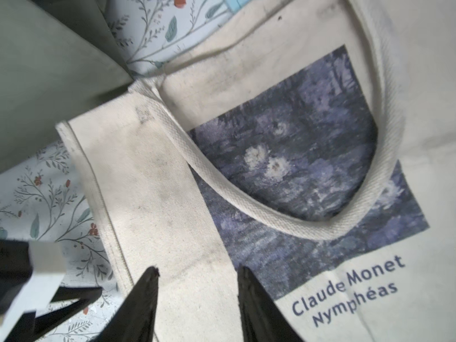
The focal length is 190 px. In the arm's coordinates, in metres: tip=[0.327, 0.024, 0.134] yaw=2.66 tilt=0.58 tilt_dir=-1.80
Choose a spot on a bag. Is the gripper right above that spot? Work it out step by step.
Bag: at (237, 164)
Going straight down, the gripper lands at: (215, 237)
Error right in the picture ≈ 0.020 m
Error up in the picture ≈ 0.063 m
Picture right, in the arm's axes = (cos(yaw), sin(yaw)) = (cos(2.66), sin(2.66)) = (-0.886, 0.463)
Picture up, in the arm's axes = (-sin(yaw), cos(yaw)) = (-0.463, -0.886)
Move = error right × picture right + error up × picture up = 0.020 × (-0.886, 0.463) + 0.063 × (-0.463, -0.886) = (-0.047, -0.047) m
Target = tip + move = (0.327, 0.024) + (-0.047, -0.047) = (0.280, -0.023) m
Distance to move = √((-0.047)² + (-0.047)²) = 0.066 m
Lined up (within 0.02 m)? 0.066 ≥ 0.02, so no
